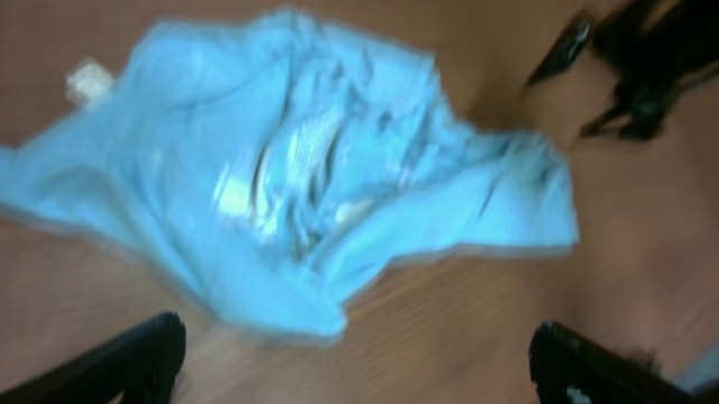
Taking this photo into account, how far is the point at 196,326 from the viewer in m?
0.287

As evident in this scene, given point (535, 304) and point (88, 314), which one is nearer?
point (88, 314)

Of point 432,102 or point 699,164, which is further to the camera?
point 699,164

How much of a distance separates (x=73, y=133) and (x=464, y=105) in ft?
1.445

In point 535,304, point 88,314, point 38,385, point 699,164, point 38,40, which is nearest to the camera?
point 38,385

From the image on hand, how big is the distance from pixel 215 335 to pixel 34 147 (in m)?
0.196

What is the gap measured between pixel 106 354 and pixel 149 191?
0.867ft

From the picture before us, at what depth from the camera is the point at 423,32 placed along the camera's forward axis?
514mm

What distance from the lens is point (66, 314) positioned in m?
0.253

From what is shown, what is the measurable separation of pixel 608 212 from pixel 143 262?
2.181 ft

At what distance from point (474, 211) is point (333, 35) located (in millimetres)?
275

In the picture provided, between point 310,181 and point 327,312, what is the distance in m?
0.127

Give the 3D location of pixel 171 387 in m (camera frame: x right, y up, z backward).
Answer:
(-0.047, -0.047, -0.091)

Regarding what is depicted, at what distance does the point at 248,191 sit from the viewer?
336 mm

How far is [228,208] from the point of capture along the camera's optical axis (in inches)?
12.71

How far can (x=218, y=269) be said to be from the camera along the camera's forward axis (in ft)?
1.003

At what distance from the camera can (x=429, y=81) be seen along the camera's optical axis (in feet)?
1.610

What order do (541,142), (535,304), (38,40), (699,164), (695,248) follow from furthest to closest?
(699,164)
(695,248)
(541,142)
(535,304)
(38,40)

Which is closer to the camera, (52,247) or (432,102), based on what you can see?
(52,247)

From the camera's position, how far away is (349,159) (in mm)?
396

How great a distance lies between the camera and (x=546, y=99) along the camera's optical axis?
2.008ft

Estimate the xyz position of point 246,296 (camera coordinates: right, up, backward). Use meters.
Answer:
(-0.096, -0.080, -0.310)

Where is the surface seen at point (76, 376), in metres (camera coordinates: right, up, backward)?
(-0.047, -0.029, -0.061)
